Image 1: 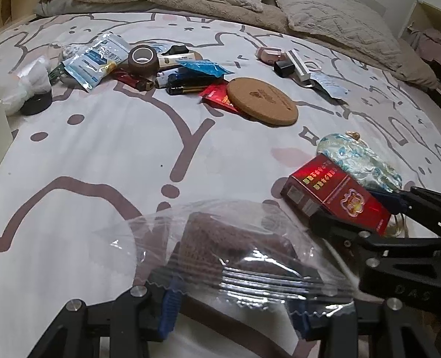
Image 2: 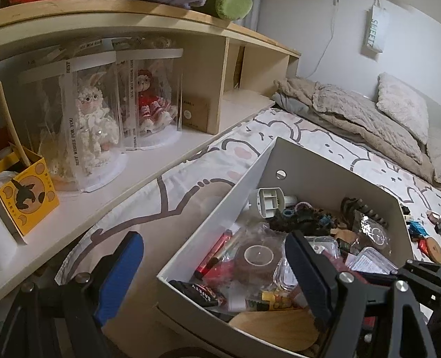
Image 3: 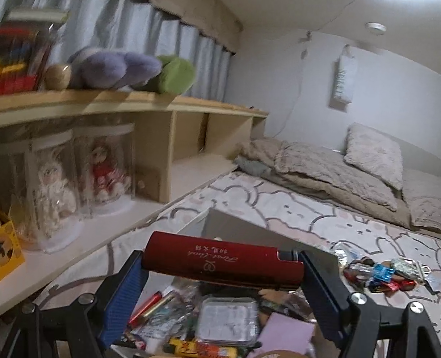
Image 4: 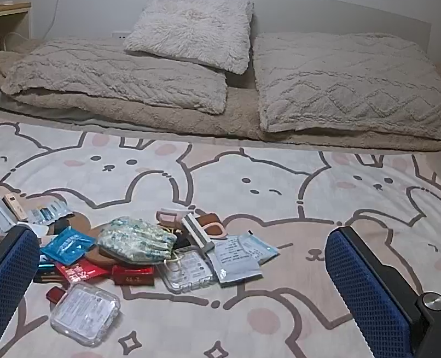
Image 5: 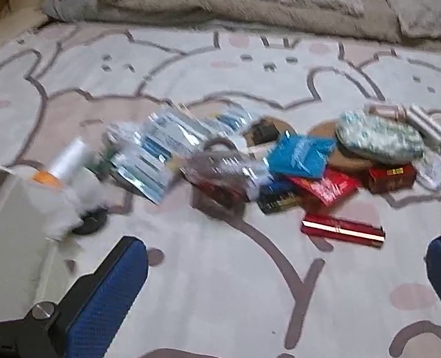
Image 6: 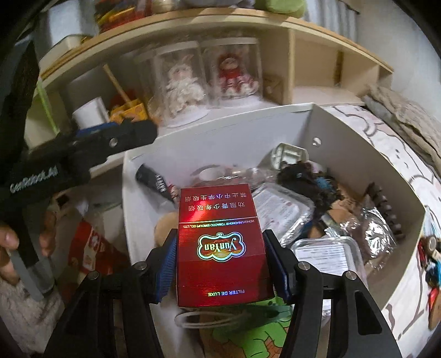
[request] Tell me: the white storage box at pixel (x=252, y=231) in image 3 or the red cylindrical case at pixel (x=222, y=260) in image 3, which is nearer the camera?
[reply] the red cylindrical case
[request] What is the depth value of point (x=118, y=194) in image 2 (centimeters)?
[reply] 31.6 cm
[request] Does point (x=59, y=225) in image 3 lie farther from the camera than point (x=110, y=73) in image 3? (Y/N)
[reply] Y
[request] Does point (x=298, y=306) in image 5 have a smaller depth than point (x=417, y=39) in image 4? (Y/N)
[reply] Y
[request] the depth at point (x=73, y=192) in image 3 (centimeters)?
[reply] 39.9 cm
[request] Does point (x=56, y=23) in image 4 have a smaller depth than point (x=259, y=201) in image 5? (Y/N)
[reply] N
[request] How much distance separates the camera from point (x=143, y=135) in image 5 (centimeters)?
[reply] 36.4 cm
